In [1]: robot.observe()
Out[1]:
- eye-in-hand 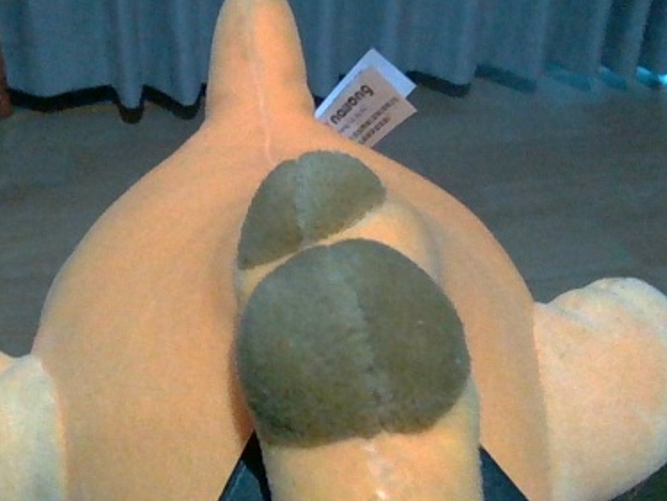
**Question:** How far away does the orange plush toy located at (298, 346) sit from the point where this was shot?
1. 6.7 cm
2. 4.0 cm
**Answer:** 1. 6.7 cm

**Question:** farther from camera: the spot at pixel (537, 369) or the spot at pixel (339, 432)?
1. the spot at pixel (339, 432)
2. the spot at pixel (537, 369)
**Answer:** 2. the spot at pixel (537, 369)

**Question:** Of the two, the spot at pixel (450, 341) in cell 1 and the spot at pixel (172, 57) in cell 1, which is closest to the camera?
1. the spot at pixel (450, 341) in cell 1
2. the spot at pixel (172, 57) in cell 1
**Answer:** 1. the spot at pixel (450, 341) in cell 1

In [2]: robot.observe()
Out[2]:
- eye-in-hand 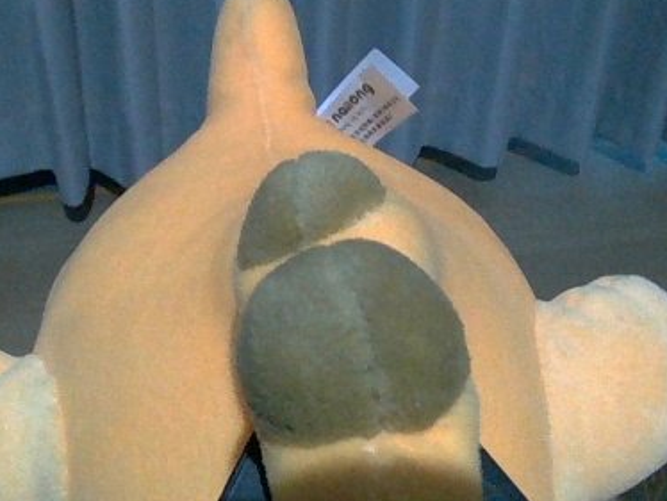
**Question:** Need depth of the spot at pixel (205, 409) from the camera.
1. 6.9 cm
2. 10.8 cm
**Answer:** 2. 10.8 cm

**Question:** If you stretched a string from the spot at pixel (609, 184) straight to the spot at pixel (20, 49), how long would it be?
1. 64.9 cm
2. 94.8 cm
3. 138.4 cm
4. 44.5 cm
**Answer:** 2. 94.8 cm

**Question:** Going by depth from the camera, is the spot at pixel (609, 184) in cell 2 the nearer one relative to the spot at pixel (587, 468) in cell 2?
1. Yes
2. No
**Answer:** 2. No

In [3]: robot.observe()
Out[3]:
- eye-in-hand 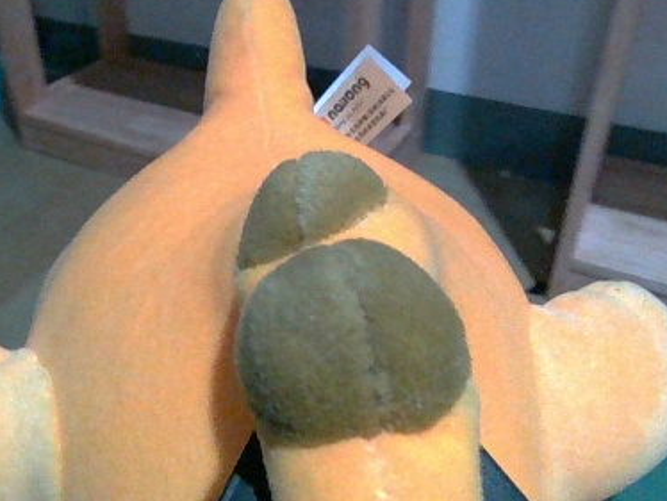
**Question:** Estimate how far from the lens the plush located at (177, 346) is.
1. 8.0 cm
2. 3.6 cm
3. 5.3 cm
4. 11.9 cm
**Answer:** 4. 11.9 cm

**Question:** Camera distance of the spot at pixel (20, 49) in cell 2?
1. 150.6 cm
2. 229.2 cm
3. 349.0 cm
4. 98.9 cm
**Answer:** 4. 98.9 cm

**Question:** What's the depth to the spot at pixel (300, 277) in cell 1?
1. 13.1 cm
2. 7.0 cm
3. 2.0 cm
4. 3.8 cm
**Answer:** 2. 7.0 cm

